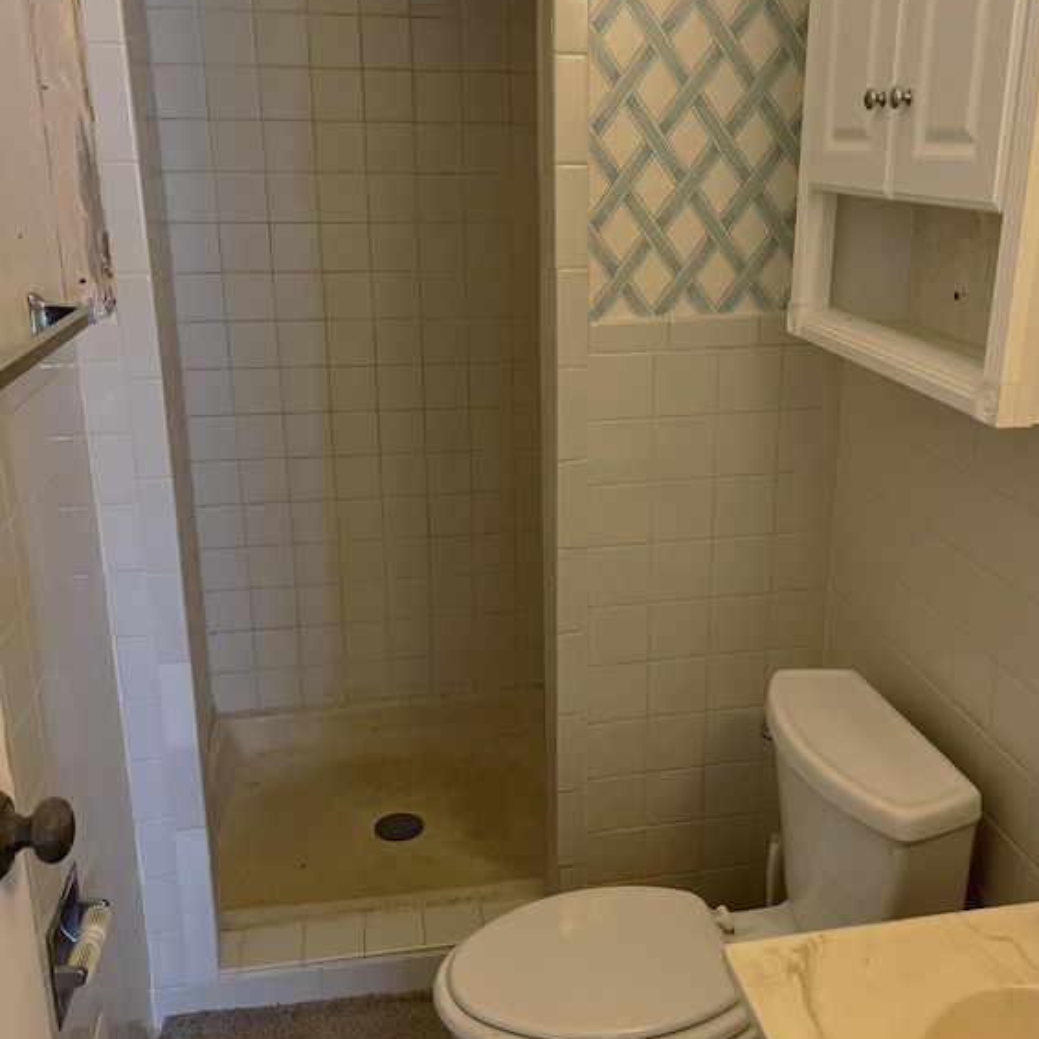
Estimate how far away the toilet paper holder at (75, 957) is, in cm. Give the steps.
Edges: (75, 865), (61, 1029)
Actual span ≈ 18.6 cm
Span in the image = sqrt((75 - 61)^2 + (1029 - 865)^2) = 165 px
Focal length ≈ 1140 px
Distance from the camera = focal length * actual span / span in the image = 1140 * 18.6 / 165 = 128.5 cm
